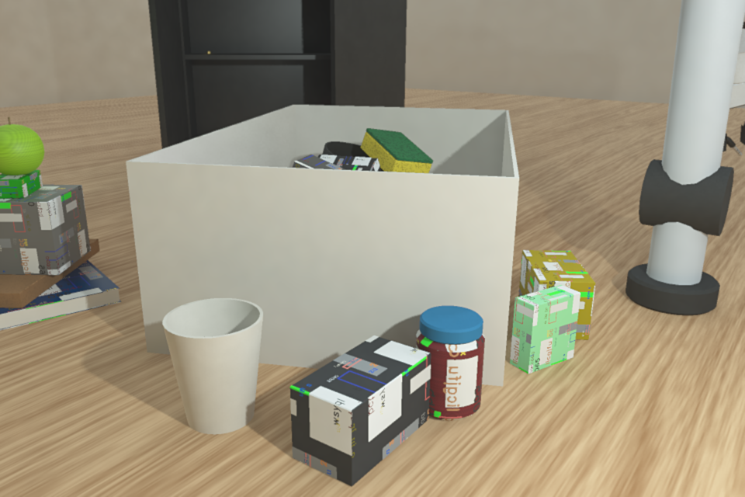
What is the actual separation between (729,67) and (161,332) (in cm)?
72.6

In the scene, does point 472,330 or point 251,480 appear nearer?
point 251,480

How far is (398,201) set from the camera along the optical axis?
638 millimetres

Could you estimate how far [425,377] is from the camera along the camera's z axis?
596mm

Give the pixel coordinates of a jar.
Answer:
(453, 359)

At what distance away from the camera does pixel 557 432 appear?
1.971ft

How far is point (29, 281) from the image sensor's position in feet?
2.76

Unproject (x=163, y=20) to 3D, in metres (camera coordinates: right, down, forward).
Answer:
(-0.477, -0.519, 1.486)

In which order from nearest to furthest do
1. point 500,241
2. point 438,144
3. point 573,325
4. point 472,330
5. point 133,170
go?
point 472,330 → point 500,241 → point 133,170 → point 573,325 → point 438,144

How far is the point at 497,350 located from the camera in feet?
2.19

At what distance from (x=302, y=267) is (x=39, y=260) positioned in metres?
0.41

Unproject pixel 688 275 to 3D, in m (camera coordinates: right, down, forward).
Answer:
(0.417, 0.035, 0.859)

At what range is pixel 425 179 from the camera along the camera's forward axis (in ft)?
2.06

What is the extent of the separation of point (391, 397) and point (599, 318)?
407 mm

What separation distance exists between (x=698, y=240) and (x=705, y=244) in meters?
0.02

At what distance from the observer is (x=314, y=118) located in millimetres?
1236

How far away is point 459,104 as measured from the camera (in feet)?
11.36

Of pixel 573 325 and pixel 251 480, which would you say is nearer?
pixel 251 480
